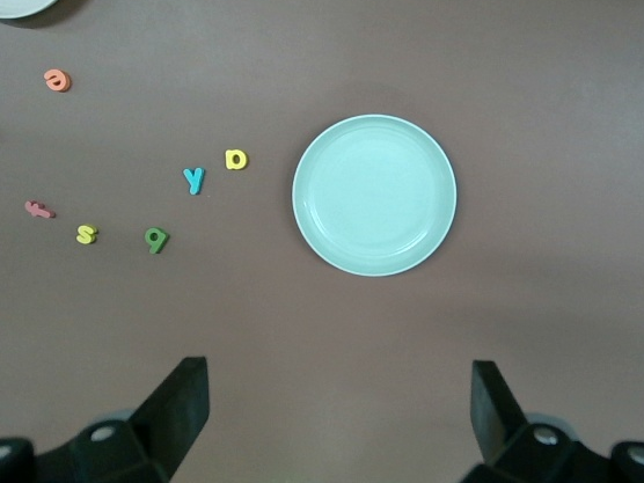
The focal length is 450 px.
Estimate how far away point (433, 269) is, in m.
0.582
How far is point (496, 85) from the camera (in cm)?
54.4
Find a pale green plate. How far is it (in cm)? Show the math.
Position in the image: (373, 195)
Edge pixels: (292, 195), (456, 195)
Size in the image = 456 − 292 = 164 px
Real size ≈ 20.0 cm
Distance from the camera = focal length × real size / size in the image = 450 × 20.0 / 164 = 54.9 cm
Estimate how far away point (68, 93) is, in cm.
55.5
